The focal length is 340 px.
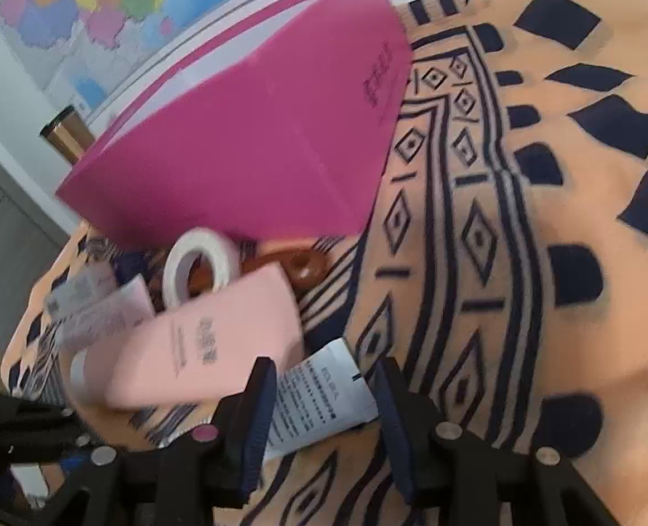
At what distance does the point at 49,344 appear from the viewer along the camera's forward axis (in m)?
0.301

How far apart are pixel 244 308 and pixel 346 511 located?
97 mm

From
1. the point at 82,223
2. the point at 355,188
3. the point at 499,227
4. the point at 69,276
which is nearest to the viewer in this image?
the point at 499,227

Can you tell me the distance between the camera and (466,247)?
14.2 cm

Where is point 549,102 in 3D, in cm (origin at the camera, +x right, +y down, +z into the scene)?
(15.2, -11.1, 17.7)

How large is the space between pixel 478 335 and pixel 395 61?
225mm

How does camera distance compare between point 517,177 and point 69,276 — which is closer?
point 517,177

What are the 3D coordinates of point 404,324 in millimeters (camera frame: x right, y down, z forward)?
(32, 24, 133)

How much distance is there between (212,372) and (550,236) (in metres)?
0.161

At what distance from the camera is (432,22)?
0.843 ft

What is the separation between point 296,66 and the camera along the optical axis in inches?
5.01

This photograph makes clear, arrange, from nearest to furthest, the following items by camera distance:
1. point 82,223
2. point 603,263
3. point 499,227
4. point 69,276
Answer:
point 603,263
point 499,227
point 69,276
point 82,223

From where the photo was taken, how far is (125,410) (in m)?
0.176

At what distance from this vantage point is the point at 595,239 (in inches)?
4.39

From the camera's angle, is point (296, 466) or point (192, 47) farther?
point (192, 47)

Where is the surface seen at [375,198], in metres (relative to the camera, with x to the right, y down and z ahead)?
(0.030, -0.037, 0.193)

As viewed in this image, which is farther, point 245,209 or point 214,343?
point 245,209

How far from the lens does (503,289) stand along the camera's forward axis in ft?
0.399

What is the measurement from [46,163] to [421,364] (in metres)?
1.354

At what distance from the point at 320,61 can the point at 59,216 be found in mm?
1579

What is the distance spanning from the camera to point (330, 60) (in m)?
0.149

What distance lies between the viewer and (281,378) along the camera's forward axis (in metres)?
0.130

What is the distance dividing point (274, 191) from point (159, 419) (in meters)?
0.139
